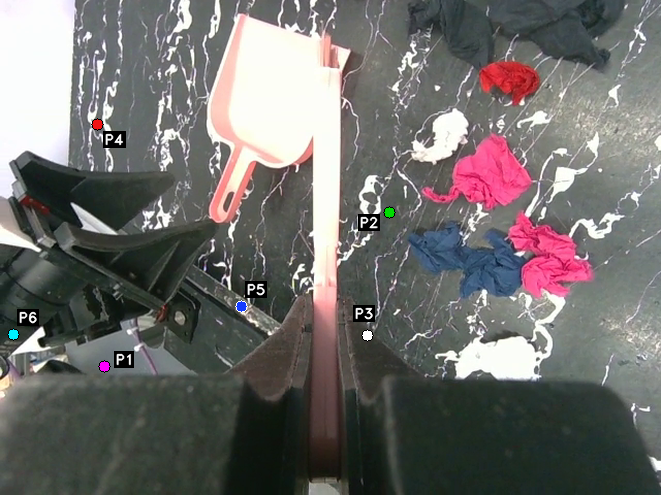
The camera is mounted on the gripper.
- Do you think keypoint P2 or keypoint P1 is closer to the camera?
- Keypoint P2
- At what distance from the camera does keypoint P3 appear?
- 10.4 centimeters
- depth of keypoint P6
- 30.5 centimeters
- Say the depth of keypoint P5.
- 51.0 centimeters
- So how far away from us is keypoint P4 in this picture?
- 59.9 centimeters
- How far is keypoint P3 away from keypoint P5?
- 42.7 centimeters
